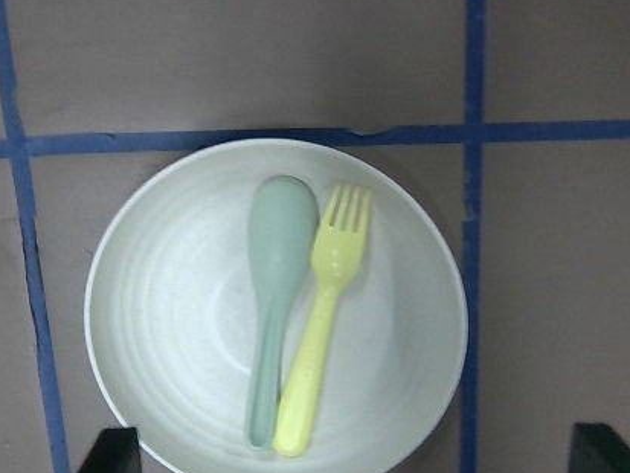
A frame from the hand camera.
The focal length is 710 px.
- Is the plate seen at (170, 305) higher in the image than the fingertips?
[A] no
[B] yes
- B
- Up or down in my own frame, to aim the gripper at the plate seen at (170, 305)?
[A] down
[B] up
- A
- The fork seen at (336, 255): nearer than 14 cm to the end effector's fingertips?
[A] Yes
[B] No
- B
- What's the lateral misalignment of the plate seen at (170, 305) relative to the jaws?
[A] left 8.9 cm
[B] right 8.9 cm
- A
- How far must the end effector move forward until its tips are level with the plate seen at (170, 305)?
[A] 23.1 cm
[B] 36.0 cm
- A
